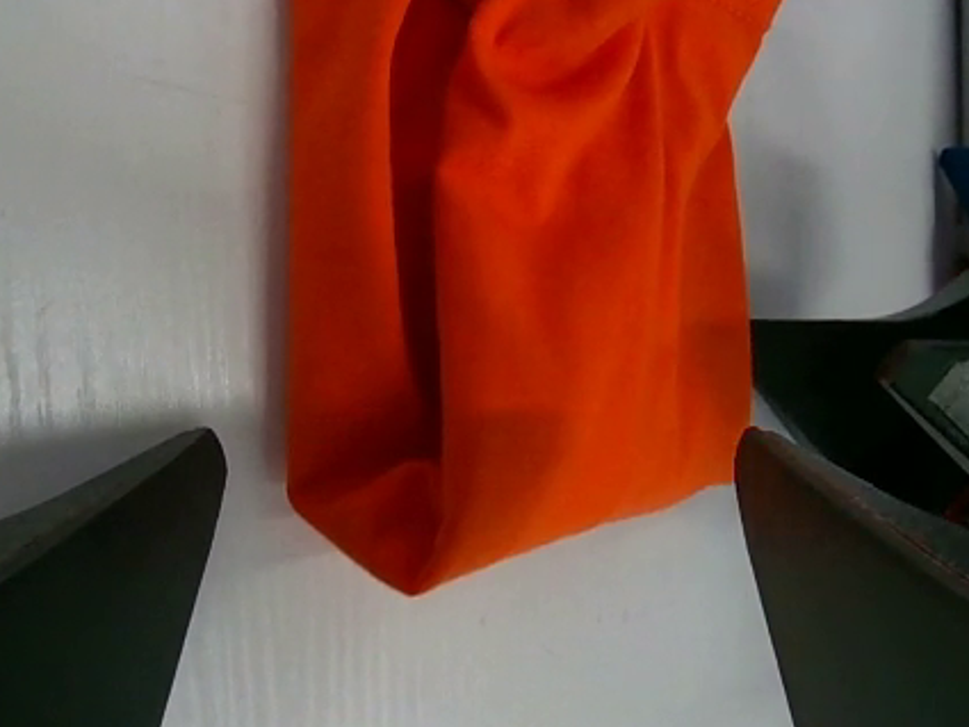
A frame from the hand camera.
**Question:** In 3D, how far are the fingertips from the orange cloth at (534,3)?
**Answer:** 3.3 inches

